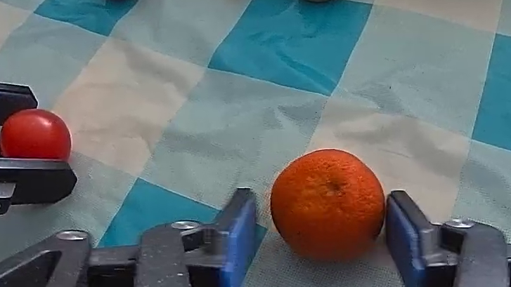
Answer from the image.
How wide do my fingers need to spread to hold the orange? Use m. No need to be exact. Just the number.

0.03

The orange is how far from the camera? Use m. No need to be exact. Just the number.

0.12

